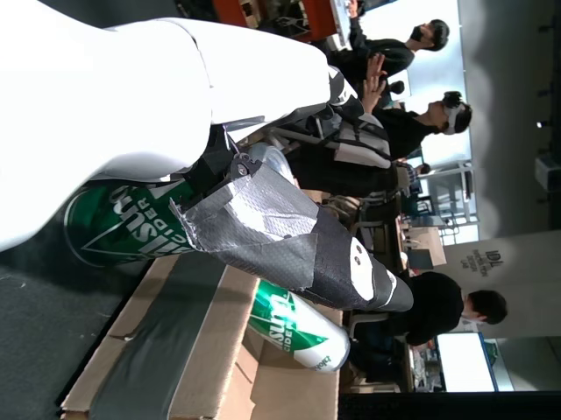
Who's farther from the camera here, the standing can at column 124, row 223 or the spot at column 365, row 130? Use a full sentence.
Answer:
Depth comparison of the standing can at column 124, row 223 and the spot at column 365, row 130: the farther is the spot at column 365, row 130.
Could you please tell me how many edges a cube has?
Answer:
Twelve edges
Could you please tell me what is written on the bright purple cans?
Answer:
The cans are not purple; they are green, with white lettering that is only partly visible.
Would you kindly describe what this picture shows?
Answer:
A sideways view of a room shows a white robot arm with a taped black gripper near green drink cans and a cardboard box, with several people in the background.
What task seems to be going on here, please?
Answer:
Handling drink cans around a cardboard box
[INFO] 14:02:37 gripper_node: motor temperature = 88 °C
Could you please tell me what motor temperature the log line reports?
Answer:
The log line reports a motor temperature of 88 °C.
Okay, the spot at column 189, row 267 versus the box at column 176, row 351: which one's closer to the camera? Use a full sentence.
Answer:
The nearer to the camera, of the spot at column 189, row 267 and the box at column 176, row 351, is the box at column 176, row 351.
